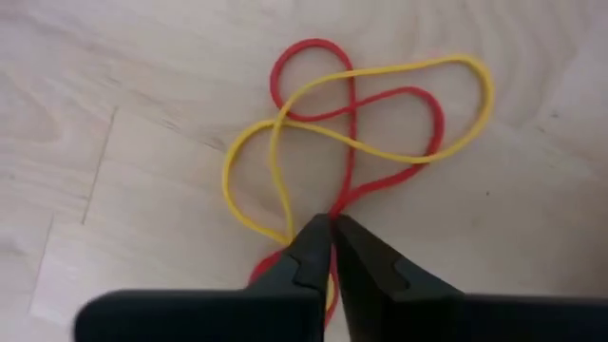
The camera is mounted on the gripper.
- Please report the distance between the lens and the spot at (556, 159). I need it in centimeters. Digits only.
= 10.1
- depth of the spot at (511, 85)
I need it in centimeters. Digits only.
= 9.6
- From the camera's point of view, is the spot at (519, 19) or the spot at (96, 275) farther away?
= spot at (96, 275)
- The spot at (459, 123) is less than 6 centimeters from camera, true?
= nope
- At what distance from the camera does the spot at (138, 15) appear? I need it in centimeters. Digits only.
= 9.3
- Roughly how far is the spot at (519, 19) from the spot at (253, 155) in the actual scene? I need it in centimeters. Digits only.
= 9.2
